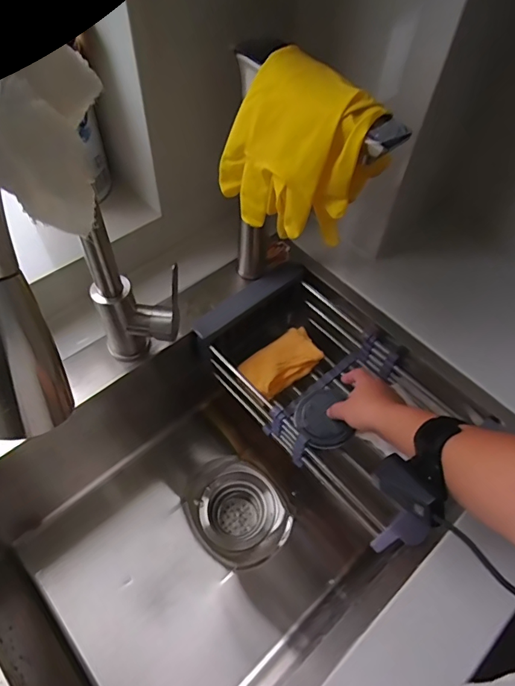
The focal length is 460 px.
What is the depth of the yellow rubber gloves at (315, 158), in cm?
44.4
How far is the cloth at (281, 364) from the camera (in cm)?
66.0
